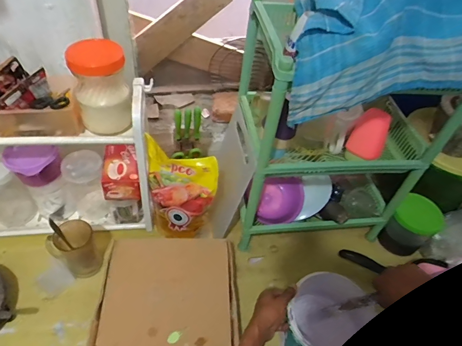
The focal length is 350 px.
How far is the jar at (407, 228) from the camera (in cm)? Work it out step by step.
Opposite edges: (432, 201), (391, 253)
Real size across the view: about 17.0 cm
Apparent size = sqrt((432 - 391)^2 + (253 - 201)^2) = 66 px
Depth = focal length * real size / apparent size = 350 * 17.0 / 66 = 90.2 cm
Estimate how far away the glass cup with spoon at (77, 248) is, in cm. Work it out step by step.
Opposite edges: (76, 219), (76, 277)
Real size across the view: about 12.9 cm
Apparent size = 277 - 219 = 58 px
Depth = focal length * real size / apparent size = 350 * 12.9 / 58 = 77.8 cm
